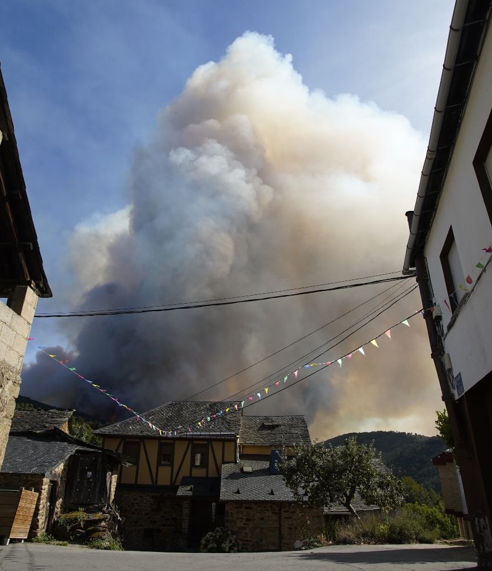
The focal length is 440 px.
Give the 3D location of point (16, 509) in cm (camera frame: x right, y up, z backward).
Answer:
(-631, -619, -1212)

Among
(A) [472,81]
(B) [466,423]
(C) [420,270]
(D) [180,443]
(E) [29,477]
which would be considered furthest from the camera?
(D) [180,443]

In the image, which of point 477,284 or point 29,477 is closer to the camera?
point 477,284

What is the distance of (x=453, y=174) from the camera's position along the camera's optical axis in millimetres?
6596

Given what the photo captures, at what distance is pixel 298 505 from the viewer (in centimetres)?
1701

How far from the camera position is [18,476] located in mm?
14597

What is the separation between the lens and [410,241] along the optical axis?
8.71m

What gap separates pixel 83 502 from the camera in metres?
17.3

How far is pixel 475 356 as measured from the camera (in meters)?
5.99

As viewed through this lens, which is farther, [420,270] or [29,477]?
[29,477]

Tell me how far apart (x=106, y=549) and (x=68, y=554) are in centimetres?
465

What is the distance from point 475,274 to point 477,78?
2.45 m

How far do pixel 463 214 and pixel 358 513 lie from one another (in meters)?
17.7

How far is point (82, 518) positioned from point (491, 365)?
1536 cm

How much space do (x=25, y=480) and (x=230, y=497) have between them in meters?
8.49

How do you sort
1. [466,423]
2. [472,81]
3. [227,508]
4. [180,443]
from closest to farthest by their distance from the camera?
[472,81] → [466,423] → [227,508] → [180,443]

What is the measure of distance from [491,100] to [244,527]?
18589mm

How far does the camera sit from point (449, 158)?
6603 millimetres

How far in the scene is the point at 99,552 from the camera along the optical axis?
35.4 ft

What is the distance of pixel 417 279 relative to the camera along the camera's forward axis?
8854 millimetres

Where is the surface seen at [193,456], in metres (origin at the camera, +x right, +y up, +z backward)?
(-2.95, -9.69, -24.78)

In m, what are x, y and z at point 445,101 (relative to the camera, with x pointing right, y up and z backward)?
(2.64, 2.45, -5.76)

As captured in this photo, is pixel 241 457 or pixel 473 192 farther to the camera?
pixel 241 457
